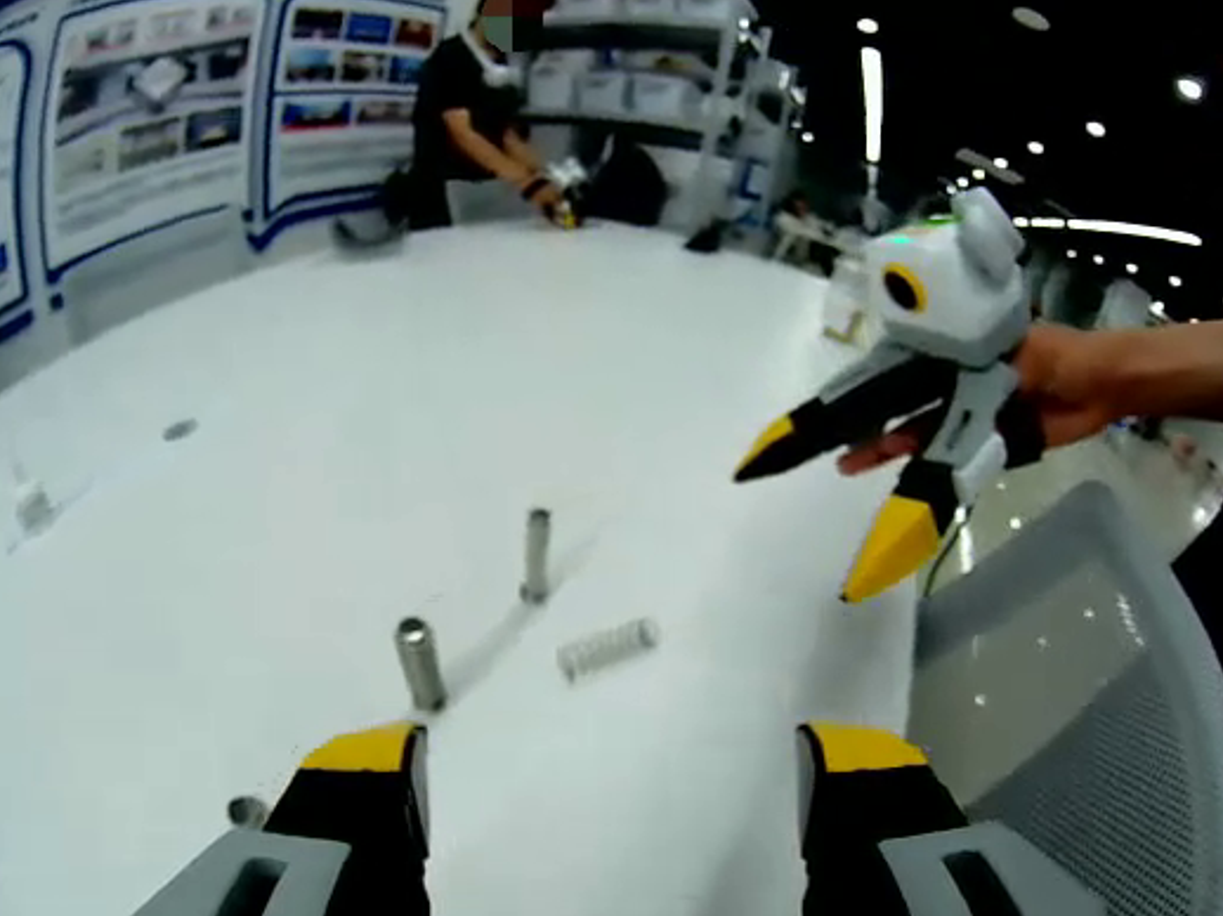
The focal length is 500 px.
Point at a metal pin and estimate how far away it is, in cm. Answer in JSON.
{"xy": [416, 638], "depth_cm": 17.3}
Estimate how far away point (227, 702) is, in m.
0.179
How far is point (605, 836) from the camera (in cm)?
17.1
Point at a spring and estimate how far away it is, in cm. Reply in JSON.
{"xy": [605, 648], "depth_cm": 25.0}
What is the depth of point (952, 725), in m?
0.231
